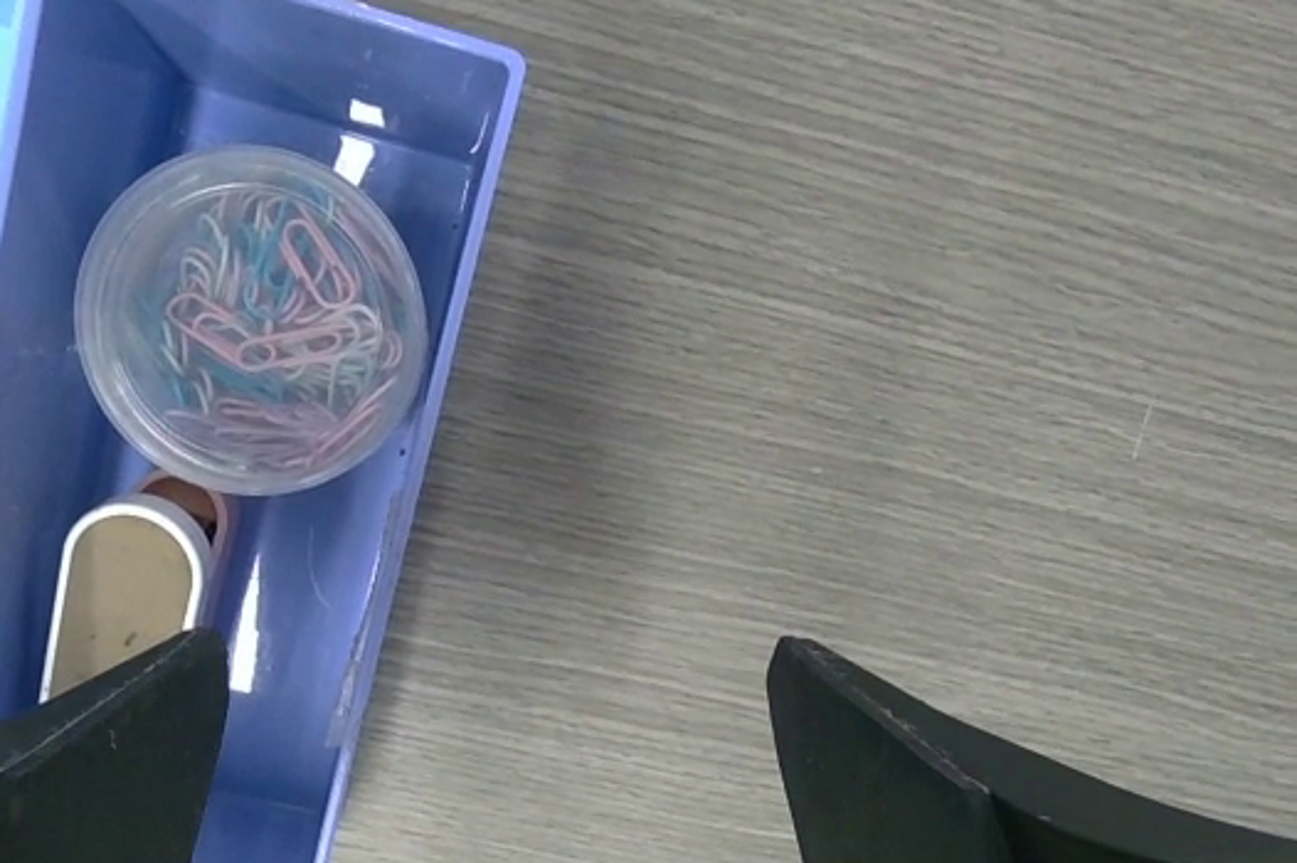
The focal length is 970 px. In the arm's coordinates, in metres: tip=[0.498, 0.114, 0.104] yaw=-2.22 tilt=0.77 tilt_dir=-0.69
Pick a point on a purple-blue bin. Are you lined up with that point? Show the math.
Purple-blue bin: at (159, 55)
Where the gripper would land if lowered vertically: (486, 580)
Gap right in the image ≈ -0.065 m
Gap up in the image ≈ 0.109 m
Image right, in the arm's axes = (cos(yaw), sin(yaw)) = (cos(-2.22), sin(-2.22)) = (-0.605, -0.797)
Image up, in the arm's axes = (-sin(yaw), cos(yaw)) = (0.797, -0.605)
Move = gap right × image right + gap up × image up = -0.065 × (-0.605, -0.797) + 0.109 × (0.797, -0.605) = (0.126, -0.014) m
New position = tip + move = (0.498, 0.114) + (0.126, -0.014) = (0.624, 0.100) m
Distance to move = √(0.126² + (-0.014)²) = 0.127 m
Lined up (within 0.02 m)? 0.127 ≥ 0.02, so no
